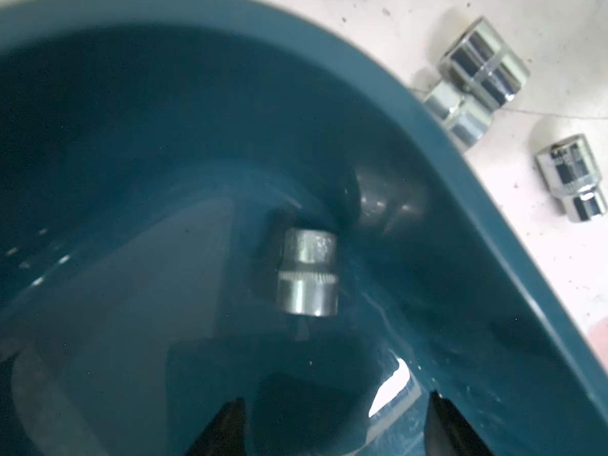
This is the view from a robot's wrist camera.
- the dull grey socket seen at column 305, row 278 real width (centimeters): 1.8
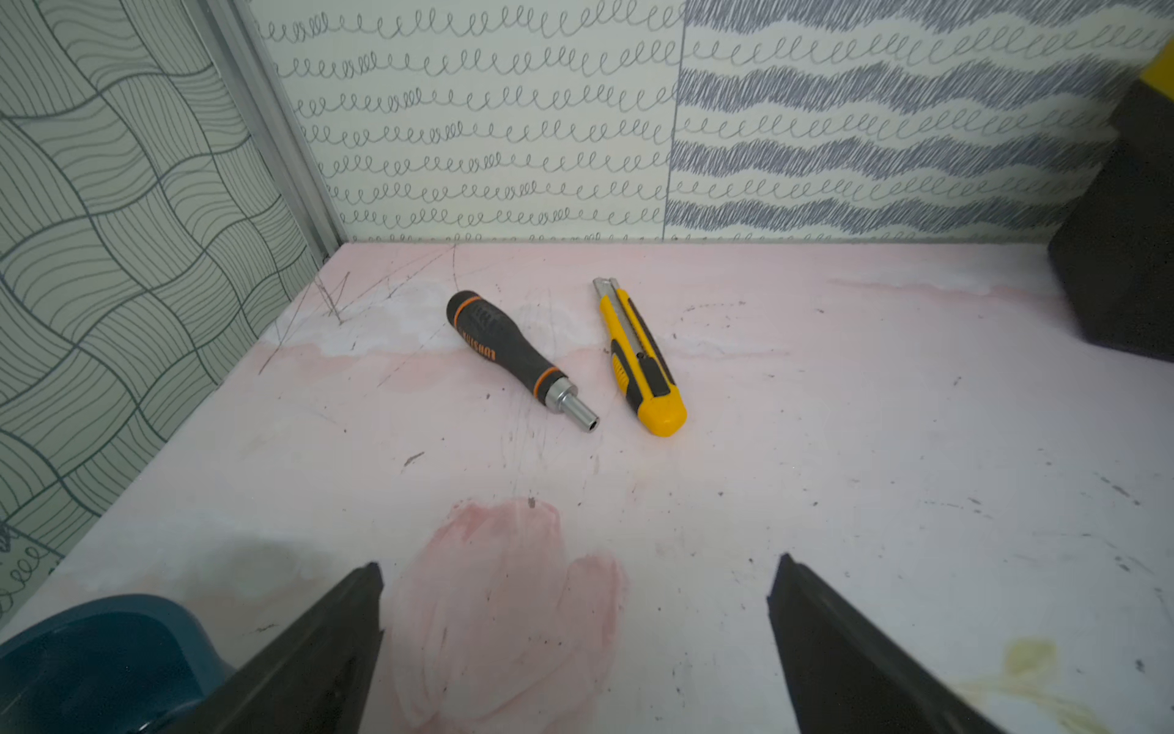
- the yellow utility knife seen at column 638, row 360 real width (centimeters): 3.5
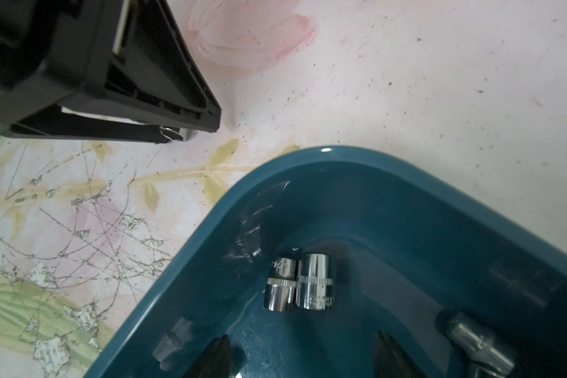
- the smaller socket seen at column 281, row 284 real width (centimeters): 1.5
